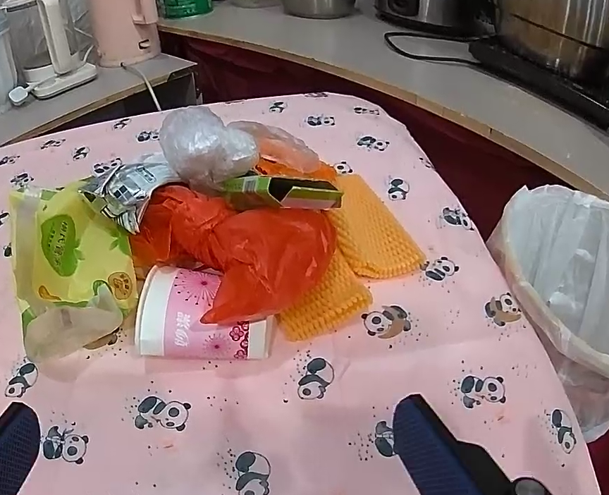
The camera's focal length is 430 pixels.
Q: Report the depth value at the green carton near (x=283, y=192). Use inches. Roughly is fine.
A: Approximately 11 in.
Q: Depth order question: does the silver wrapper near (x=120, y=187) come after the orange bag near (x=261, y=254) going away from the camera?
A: Yep
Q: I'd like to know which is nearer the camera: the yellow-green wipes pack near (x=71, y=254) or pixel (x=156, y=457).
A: Pixel (x=156, y=457) sits closer.
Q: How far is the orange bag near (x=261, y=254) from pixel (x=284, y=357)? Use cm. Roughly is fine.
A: 9 cm
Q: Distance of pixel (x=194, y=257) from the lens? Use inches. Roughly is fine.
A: Depth: 12 in.
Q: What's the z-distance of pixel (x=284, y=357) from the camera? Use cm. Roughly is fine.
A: Pixel (x=284, y=357) sits about 30 cm away.
